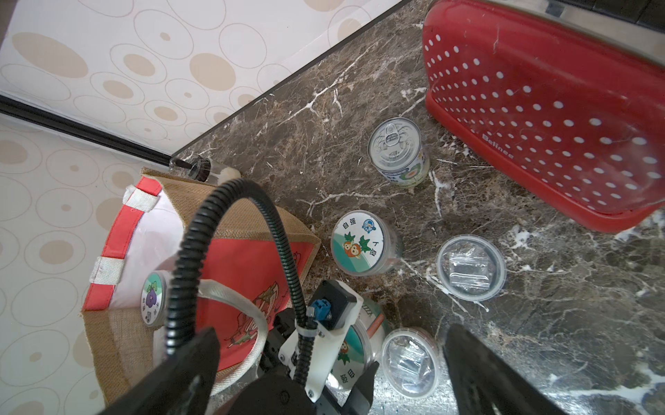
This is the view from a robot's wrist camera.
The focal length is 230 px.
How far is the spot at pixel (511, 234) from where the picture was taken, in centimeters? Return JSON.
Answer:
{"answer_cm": 30.2}
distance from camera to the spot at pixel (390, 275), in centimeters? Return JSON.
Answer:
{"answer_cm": 37.0}
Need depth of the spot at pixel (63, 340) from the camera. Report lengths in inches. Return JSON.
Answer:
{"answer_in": 22.5}
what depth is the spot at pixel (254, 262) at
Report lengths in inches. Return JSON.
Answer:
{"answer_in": 12.5}
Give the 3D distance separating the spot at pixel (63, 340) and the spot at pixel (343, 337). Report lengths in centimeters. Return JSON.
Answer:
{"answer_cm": 79.2}
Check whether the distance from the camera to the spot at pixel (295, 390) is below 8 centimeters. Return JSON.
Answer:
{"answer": false}
